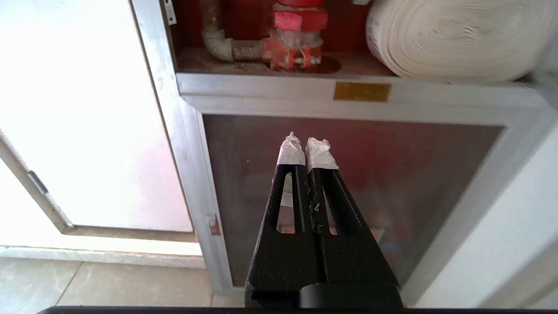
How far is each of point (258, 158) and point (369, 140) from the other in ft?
0.71

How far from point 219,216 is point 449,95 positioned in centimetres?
54.2

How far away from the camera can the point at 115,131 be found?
2.648 feet

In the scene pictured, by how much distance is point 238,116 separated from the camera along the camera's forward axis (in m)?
0.51

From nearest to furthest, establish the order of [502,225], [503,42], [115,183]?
1. [503,42]
2. [502,225]
3. [115,183]

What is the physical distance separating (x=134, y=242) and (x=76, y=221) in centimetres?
23.0

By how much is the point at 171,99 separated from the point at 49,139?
610mm

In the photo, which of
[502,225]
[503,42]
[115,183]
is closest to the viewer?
[503,42]

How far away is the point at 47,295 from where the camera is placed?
42.95 inches

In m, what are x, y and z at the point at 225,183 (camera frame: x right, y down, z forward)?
(-0.119, 0.055, 0.614)

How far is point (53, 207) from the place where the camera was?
1.04 metres

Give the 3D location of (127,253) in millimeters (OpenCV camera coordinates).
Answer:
(-631, 396, 1161)

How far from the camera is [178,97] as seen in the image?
1.601 feet

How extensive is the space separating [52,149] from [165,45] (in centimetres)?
69.2

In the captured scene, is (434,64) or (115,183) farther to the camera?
(115,183)

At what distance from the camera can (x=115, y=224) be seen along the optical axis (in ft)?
3.59

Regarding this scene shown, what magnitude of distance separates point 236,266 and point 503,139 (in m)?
0.72

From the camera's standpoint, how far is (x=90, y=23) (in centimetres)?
62.2

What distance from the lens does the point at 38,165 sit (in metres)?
0.91

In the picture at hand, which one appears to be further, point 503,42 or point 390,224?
point 390,224

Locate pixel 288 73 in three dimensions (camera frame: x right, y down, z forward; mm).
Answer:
(14, -140, 465)

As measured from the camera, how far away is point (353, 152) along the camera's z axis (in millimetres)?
547

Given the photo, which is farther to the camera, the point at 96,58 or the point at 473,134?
the point at 96,58
